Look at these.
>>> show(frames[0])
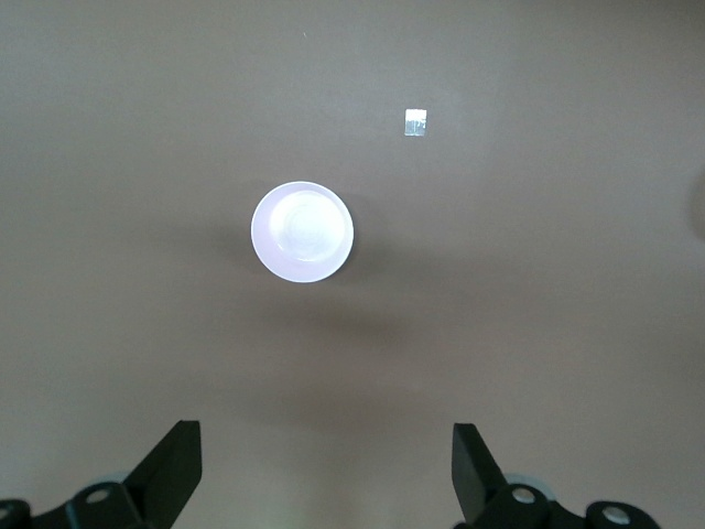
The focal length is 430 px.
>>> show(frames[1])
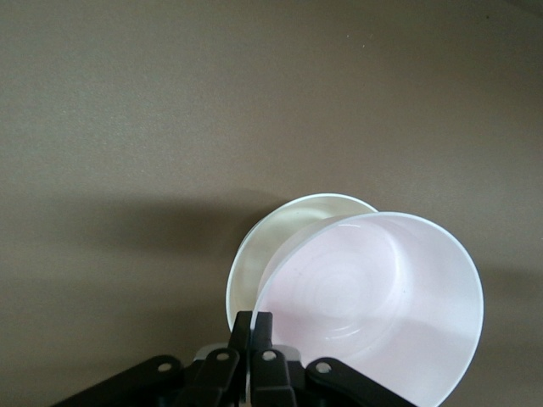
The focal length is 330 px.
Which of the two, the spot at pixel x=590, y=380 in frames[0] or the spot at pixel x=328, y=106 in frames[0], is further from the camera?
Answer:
The farther one is the spot at pixel x=590, y=380 in frames[0].
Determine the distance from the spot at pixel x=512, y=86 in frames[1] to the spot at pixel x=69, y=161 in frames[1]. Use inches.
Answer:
Roughly 13.9 inches.
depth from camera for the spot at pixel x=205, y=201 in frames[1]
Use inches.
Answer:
Close to 8.6 inches.
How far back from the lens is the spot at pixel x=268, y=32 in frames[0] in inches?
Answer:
Somewhere near 19.0 inches.
